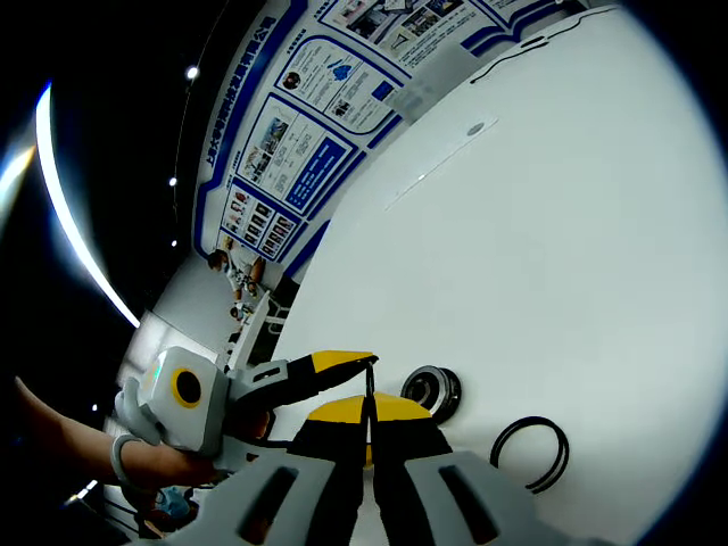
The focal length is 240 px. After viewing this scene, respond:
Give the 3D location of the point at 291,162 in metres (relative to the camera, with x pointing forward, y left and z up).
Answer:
(2.215, 0.801, 1.249)

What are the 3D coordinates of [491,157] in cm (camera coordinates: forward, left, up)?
(26.0, -16.4, 16.5)

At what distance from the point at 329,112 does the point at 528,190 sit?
2170mm

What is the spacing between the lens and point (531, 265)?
149 mm

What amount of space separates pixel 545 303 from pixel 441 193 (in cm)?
24.4

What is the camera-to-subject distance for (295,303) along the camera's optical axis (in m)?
0.750

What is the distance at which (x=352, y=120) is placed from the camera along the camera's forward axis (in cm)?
179.7

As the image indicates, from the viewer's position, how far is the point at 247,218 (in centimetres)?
296.1

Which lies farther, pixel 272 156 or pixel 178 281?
pixel 178 281

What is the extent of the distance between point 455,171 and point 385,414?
1.154 ft

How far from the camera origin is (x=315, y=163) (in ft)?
7.221

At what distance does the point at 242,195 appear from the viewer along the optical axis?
2.640m

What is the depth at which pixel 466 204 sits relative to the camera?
260 mm

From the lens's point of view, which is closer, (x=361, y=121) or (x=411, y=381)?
(x=411, y=381)

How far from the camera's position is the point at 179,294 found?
11.461 ft

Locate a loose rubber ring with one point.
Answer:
[529, 452]

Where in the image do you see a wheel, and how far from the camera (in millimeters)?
(430,390), 145 millimeters

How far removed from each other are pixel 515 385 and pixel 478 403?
28 mm

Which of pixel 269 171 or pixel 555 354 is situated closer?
pixel 555 354
